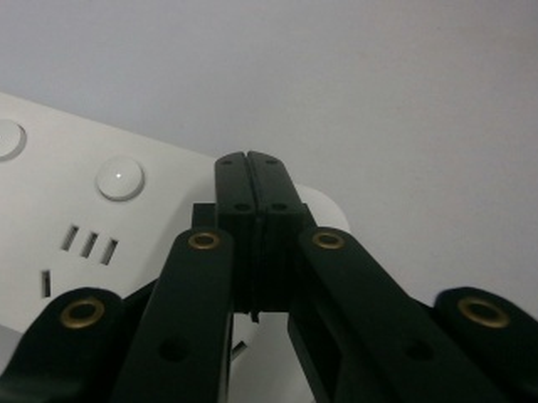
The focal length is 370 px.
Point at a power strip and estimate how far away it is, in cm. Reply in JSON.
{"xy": [27, 204], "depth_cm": 11.2}
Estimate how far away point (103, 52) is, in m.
0.170
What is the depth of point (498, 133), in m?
0.157
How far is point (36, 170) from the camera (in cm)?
11.6
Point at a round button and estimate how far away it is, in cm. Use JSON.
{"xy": [120, 177], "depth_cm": 11.4}
